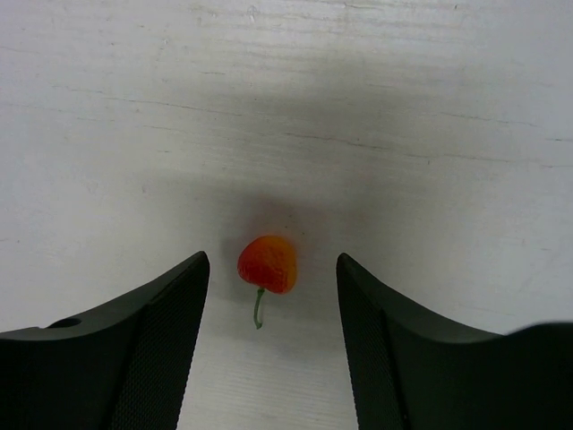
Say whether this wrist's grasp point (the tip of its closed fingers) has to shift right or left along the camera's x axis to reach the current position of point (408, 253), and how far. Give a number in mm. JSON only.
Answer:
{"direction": "right", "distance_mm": 58}

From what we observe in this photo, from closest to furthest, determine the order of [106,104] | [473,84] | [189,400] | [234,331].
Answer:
[473,84], [106,104], [234,331], [189,400]

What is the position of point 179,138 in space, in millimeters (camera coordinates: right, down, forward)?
(-43, -33, 140)

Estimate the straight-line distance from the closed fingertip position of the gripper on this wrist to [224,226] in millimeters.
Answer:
26

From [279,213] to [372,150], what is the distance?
0.04 metres

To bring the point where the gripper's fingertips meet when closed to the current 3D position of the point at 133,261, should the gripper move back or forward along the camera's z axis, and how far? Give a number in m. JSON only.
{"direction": "forward", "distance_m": 0.023}

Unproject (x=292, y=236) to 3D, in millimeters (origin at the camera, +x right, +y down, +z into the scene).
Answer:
(2, 7, 153)

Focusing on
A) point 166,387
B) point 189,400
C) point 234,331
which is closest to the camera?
point 166,387

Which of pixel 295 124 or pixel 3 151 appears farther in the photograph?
pixel 3 151

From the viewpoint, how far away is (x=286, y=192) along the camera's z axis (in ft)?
0.47

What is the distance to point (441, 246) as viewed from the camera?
14.6cm

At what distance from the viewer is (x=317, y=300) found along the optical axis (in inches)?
6.59

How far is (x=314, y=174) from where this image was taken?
13.9cm

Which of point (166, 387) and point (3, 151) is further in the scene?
point (3, 151)

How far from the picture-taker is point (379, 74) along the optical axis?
120mm

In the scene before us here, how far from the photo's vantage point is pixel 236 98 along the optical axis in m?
0.13

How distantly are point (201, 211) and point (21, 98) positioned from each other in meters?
0.09

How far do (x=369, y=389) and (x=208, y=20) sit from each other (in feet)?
0.41

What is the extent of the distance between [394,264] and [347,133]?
62 millimetres

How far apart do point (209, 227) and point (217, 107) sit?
0.05 meters

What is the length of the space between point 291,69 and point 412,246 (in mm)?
86

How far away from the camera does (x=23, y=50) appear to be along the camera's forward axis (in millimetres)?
133

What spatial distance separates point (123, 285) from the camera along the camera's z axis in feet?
0.59

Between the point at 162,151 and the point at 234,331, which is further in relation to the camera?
the point at 234,331

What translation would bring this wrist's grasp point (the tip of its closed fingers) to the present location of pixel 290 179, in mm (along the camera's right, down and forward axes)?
(8, -33, -8)

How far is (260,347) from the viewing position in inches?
7.35

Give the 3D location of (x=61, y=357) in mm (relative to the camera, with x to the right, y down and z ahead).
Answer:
(-34, 20, 52)
